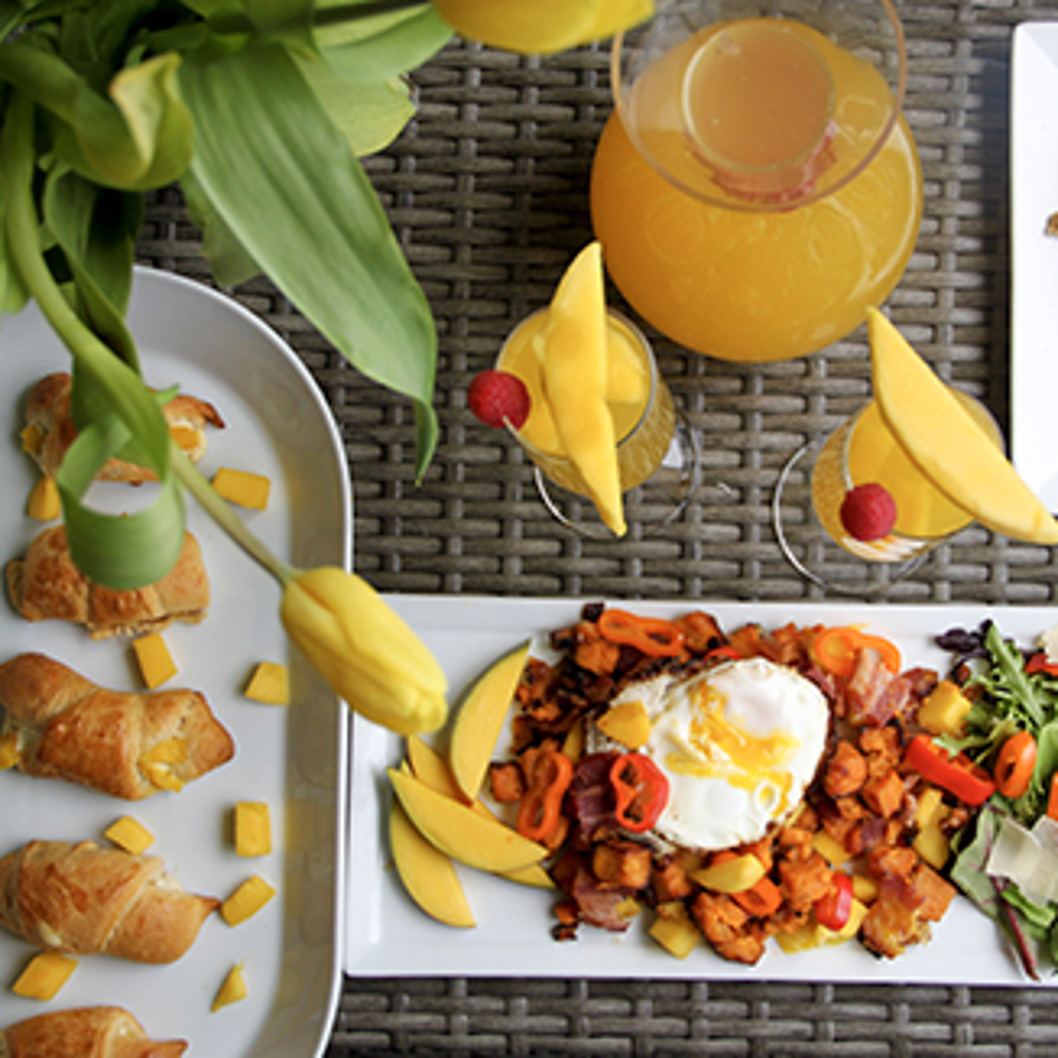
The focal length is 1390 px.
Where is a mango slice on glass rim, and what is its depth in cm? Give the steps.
Location: (585, 381)
Edge pixels: (576, 258), (615, 533)
Size in pixels = sqrt((615 - 576)^2 + (533 - 258)^2) = 278 px
Actual size: about 9.2 cm
Distance from the camera = focal length * actual size / size in pixels = 1390 * 9.2 / 278 = 46.0 cm
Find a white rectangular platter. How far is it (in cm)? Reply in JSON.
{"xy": [637, 955], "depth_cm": 56.0}
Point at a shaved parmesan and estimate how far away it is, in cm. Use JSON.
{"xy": [1046, 868], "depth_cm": 55.3}
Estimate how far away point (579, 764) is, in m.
0.546
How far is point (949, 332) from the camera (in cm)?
58.0
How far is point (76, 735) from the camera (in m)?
0.534
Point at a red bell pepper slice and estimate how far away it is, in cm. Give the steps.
Location: (543, 793)
Edge pixels: (533, 838), (550, 748)
Size in pixels = sqrt((550 - 533)^2 + (838 - 748)^2) = 92 px
Actual size: about 3.7 cm
Distance from the camera = focal length * actual size / size in pixels = 1390 * 3.7 / 92 = 55.9 cm
